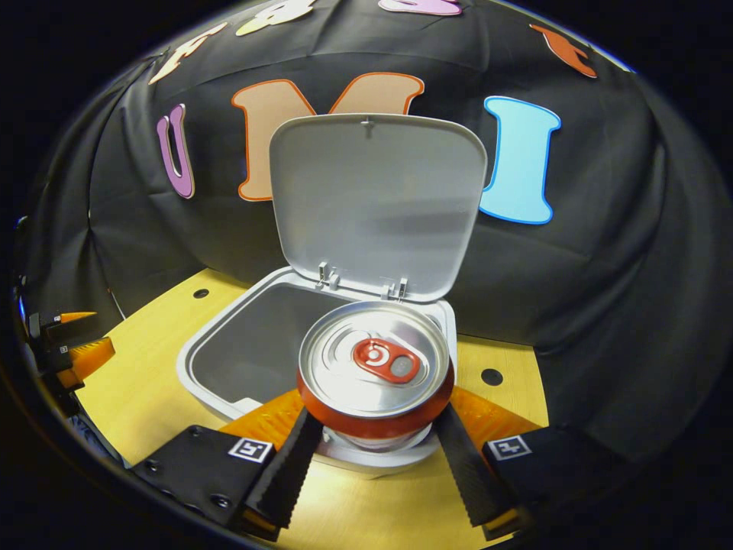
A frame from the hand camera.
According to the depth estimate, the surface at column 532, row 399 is 36.1 centimeters from the camera.
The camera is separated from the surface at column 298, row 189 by 20.9 centimeters.
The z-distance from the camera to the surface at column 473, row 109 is 29.9 centimeters.
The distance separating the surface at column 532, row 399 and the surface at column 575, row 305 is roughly 25.6 centimeters.
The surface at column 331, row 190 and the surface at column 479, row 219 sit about 30.2 centimeters from each other.
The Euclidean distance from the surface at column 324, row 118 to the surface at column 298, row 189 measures 8.0 centimeters.
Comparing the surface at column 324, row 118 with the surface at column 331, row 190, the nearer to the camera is the surface at column 324, row 118.
